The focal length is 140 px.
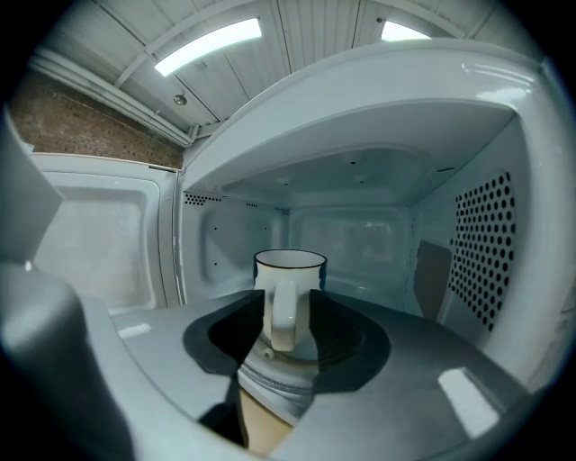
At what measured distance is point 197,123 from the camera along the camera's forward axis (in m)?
2.097

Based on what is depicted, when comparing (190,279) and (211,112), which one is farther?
(211,112)

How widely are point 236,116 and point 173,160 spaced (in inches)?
132.37

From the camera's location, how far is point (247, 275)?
0.898 feet

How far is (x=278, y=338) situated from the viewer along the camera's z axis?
0.081 m

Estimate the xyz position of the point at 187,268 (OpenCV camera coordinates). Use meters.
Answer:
(-0.151, 0.063, 0.171)

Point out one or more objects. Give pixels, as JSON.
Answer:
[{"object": "white cup", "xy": [290, 266]}]

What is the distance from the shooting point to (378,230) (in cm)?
25.2

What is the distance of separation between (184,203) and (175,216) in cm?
2.3

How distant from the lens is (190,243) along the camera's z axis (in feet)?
0.576

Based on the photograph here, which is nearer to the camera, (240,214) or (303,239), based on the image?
(240,214)

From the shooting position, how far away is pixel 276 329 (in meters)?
0.080

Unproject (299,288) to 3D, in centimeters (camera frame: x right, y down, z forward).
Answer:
(0.8, 5.0, 10.4)

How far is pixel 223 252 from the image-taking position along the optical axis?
23.7cm

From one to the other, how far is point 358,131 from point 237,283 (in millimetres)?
280

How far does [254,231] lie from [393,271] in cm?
30.6

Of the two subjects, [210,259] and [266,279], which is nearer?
[266,279]

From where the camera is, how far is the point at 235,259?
0.259 meters
